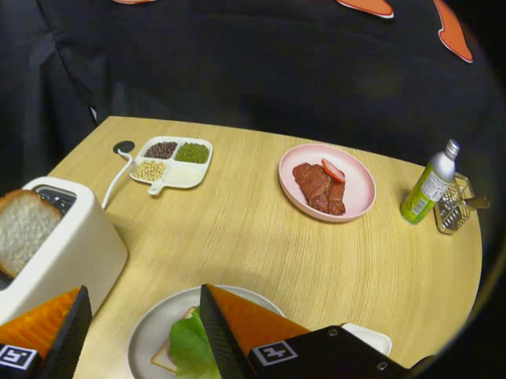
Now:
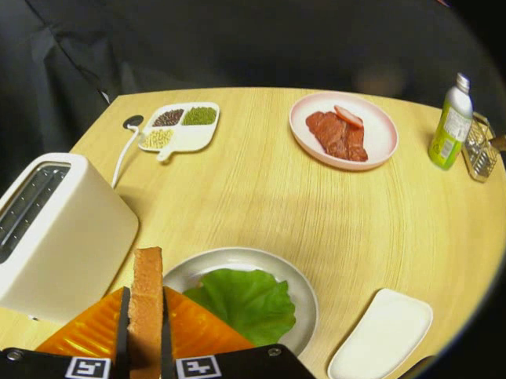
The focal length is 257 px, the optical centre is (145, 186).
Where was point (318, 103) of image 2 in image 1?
[306, 154]
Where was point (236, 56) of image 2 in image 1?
[234, 96]
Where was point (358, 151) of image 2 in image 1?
[337, 205]
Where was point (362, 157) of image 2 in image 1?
[340, 210]
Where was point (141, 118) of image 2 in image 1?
[132, 144]
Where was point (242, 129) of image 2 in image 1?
[232, 171]
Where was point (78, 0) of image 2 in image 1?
[89, 10]
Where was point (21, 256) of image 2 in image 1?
[22, 287]
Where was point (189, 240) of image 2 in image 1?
[175, 276]
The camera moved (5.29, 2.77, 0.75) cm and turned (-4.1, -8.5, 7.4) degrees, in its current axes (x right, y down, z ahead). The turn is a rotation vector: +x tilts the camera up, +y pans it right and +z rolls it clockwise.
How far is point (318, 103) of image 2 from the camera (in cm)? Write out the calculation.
Same point in image 1: (306, 154)
Lens distortion: too large to triangulate
Estimated depth ≈ 38.6 cm
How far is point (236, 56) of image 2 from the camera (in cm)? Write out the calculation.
Same point in image 1: (234, 96)
Lens distortion: too large to triangulate
Estimated depth ≈ 56.6 cm
